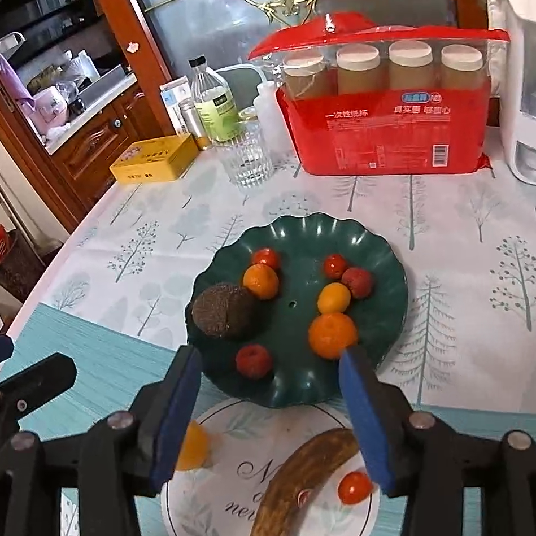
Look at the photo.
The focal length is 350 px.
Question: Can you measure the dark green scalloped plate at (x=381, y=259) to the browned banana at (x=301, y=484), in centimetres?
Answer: 24.3 cm

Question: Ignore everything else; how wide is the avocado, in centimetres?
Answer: 6.9 cm

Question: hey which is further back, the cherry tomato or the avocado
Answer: The avocado

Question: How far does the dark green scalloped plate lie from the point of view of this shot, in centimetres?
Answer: 36.4 cm

